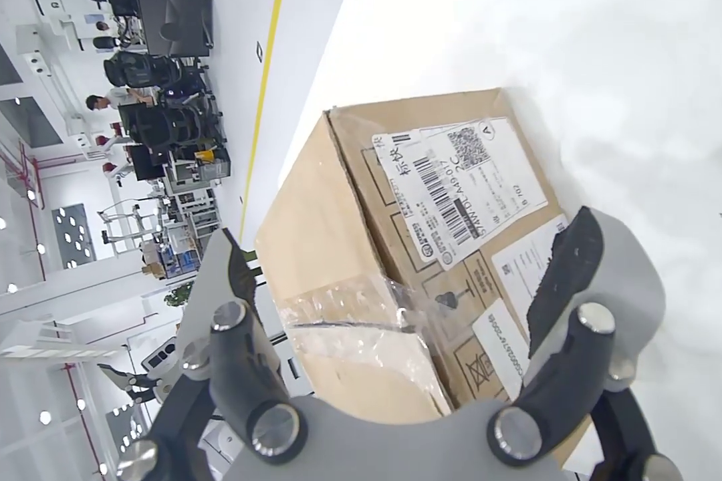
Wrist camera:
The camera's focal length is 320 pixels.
> width of the white label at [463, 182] more than 0.2 meters?
(a) Yes
(b) No
b
> Work out the camera-relative left/right, up/down and forward/back move that takes the box at [365, 204] to the spot where the white label at [463, 182] is.
(a) right: 0.056 meters, up: 0.014 meters and forward: 0.033 meters
(b) left: 0.056 meters, up: 0.014 meters and forward: 0.033 meters
a
